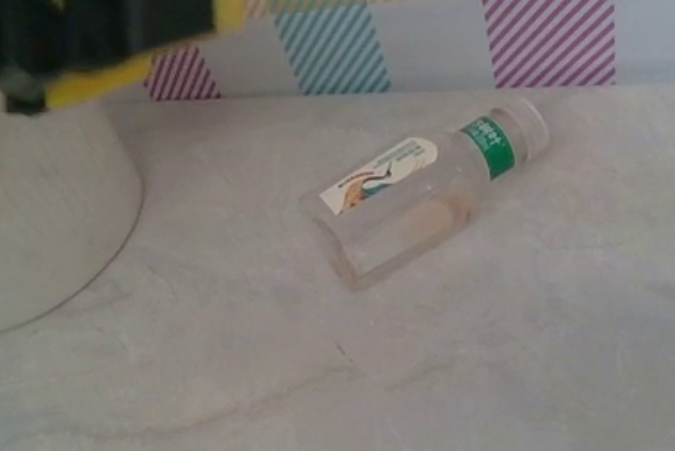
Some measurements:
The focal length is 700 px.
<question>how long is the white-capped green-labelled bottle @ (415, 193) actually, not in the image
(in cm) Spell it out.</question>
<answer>sixteen centimetres</answer>
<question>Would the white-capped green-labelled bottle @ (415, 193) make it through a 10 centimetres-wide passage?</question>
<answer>yes</answer>
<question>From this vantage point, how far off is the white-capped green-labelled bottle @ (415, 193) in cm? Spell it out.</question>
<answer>forty-three centimetres</answer>
